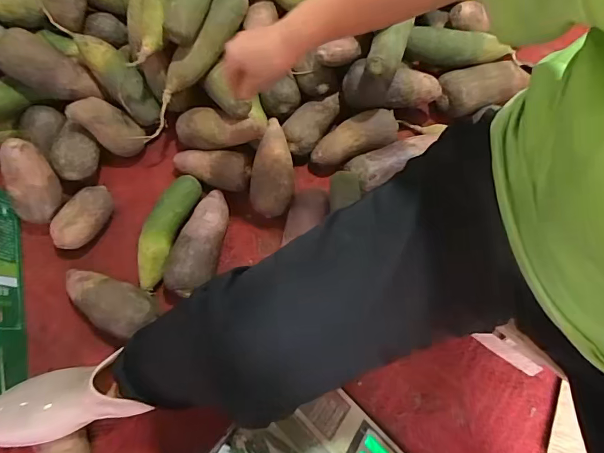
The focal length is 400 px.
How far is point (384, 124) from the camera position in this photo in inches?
26.99

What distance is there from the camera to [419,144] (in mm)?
668

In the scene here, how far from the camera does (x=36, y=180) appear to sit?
0.618 metres

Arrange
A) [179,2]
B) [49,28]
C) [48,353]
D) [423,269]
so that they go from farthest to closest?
[49,28] → [48,353] → [179,2] → [423,269]

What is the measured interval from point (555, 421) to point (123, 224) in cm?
78.5

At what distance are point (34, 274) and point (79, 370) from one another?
23.9 centimetres

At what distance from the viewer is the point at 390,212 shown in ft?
1.095

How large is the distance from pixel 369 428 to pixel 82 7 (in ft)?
2.745

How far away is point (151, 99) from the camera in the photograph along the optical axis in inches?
26.52

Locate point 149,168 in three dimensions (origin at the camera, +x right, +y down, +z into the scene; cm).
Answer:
(-27.6, -10.5, 72.3)

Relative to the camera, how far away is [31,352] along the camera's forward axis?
0.637 m

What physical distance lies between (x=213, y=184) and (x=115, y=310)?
0.250 meters

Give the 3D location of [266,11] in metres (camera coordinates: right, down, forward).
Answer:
(-0.058, -0.349, 0.646)

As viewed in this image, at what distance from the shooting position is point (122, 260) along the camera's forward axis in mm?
695

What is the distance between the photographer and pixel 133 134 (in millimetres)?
651

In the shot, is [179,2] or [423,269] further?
[179,2]

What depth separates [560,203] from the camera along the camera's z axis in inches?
9.87

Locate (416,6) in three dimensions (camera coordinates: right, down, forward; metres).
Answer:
(0.104, -0.200, 0.362)

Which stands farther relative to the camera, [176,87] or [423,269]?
[176,87]

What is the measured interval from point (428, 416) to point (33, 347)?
63.9 cm

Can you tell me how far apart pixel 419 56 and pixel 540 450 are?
674mm

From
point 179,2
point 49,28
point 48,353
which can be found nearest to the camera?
point 179,2

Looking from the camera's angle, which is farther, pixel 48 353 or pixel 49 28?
pixel 49 28
